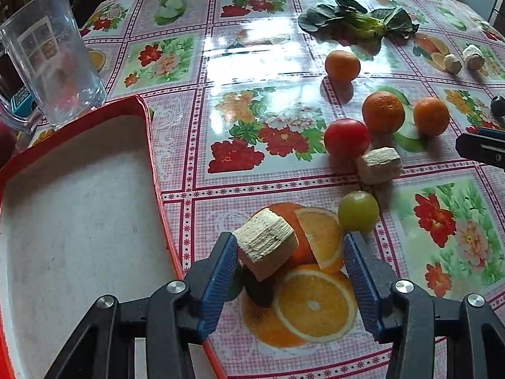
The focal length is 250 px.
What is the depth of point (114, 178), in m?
0.17
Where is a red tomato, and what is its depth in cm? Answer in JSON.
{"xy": [345, 138], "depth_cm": 16.8}
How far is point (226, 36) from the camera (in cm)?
27.8
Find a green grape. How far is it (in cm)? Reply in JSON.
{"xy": [358, 211], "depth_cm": 14.2}
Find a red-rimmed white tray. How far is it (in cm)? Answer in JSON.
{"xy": [75, 214], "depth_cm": 14.6}
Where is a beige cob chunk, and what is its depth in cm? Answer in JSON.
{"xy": [266, 244], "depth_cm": 12.3}
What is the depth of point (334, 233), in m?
0.15
